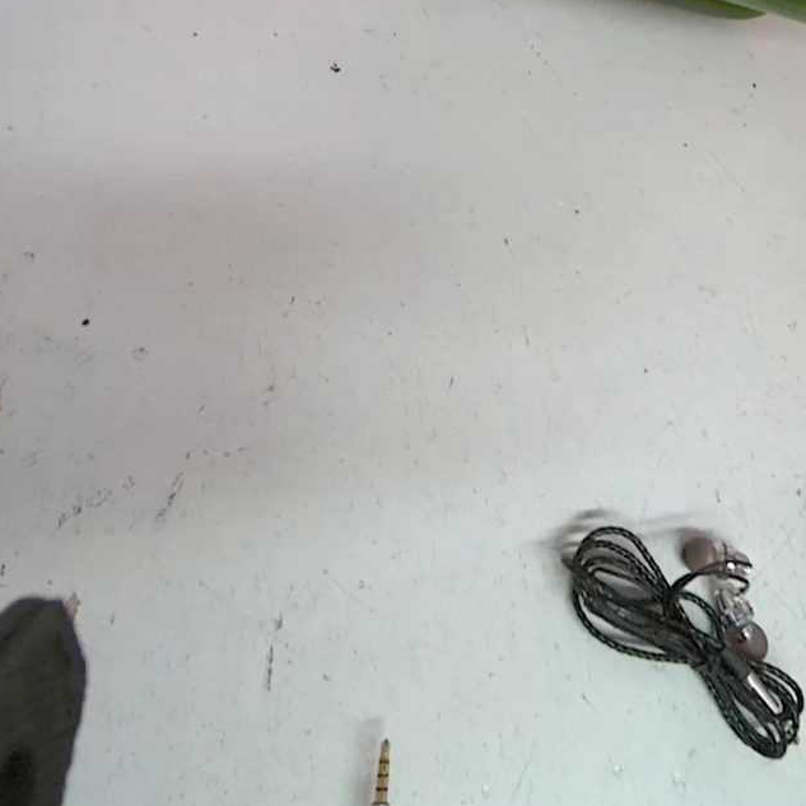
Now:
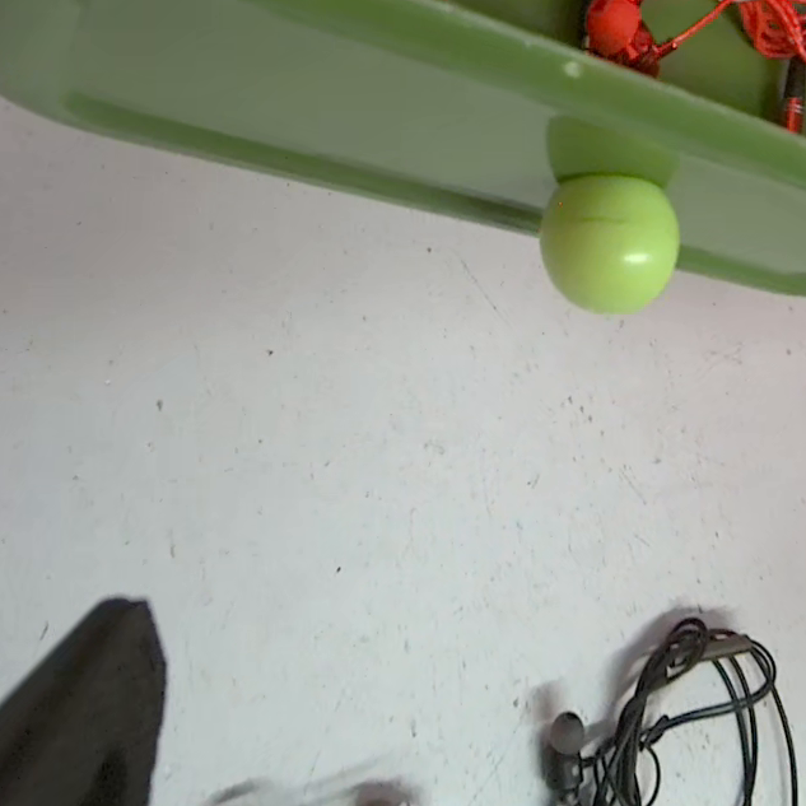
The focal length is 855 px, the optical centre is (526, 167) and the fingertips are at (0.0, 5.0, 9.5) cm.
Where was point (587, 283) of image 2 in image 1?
out of view
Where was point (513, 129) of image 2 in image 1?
out of view
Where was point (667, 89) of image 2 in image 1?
out of view
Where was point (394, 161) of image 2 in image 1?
out of view
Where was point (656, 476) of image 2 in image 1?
out of view
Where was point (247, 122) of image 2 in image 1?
out of view
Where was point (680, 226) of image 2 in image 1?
out of view
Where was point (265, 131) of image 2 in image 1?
out of view
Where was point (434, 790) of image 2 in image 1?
[740, 544]
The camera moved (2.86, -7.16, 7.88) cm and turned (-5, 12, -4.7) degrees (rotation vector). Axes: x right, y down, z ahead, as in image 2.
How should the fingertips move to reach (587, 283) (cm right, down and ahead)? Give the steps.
Same point in image 1: out of view, so can't triangulate
Depth by eye ~ 14.1 cm
Right of the camera = (x - centre x) * depth / focal length = (587 - 526) * 14.1 / 855 = 1.0 cm
Down from the camera = (y - centre y) * depth / focal length = (283 - 167) * 14.1 / 855 = 1.9 cm
Offset = (right, down, depth) - fingertips = (1.0, 1.9, 14.1) - (0.0, 5.0, 9.5) = (1.0, -3.1, 4.6) cm
Would the fingertips close on that exact spot? no
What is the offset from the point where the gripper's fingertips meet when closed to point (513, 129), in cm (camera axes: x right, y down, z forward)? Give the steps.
Same point in image 1: out of view, so can't triangulate
Depth by eye ~ 11.8 cm
Right of the camera = (x - centre x) * depth / focal length = (513 - 526) * 11.8 / 855 = -0.2 cm
Down from the camera = (y - centre y) * depth / focal length = (129 - 167) * 11.8 / 855 = -0.5 cm
Offset = (right, down, depth) - fingertips = (-0.2, -0.5, 11.8) - (0.0, 5.0, 9.5) = (-0.2, -5.5, 2.3) cm
Would the fingertips close on that exact spot? no
